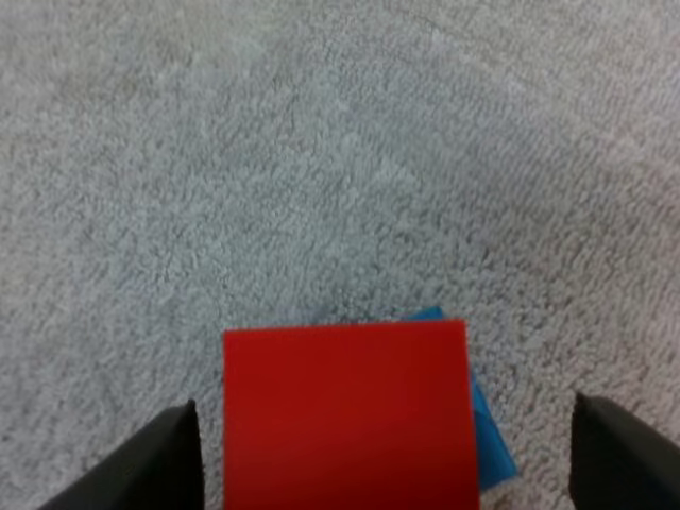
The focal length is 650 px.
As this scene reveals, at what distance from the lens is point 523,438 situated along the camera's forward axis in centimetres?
17.7

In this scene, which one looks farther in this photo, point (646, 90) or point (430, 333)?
point (646, 90)

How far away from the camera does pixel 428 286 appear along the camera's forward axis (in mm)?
187

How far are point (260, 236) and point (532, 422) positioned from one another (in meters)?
0.093

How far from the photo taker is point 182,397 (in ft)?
0.587

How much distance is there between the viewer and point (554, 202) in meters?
0.194

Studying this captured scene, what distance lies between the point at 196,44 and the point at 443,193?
0.301ft

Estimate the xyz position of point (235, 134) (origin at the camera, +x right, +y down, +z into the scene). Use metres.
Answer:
(-0.034, -0.040, 0.199)

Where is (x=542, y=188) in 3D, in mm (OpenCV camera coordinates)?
(58, -23, 195)

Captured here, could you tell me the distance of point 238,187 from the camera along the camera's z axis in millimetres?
194

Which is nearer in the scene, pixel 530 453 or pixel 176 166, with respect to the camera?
pixel 530 453

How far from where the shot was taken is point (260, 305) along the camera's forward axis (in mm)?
186

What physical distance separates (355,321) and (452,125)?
68 millimetres

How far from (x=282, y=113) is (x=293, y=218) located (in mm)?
34

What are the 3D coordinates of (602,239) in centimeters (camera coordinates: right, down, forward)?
(7.5, -0.7, 19.1)

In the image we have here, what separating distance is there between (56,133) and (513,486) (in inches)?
6.59

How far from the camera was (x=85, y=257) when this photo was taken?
0.189 metres

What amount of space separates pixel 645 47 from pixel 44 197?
0.191 meters

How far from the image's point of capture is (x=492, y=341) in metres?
0.183

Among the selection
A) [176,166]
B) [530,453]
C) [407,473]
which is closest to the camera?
[407,473]

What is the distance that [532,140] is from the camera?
199 mm

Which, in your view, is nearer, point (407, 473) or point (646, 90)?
point (407, 473)

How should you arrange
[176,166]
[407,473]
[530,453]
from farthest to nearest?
1. [176,166]
2. [530,453]
3. [407,473]
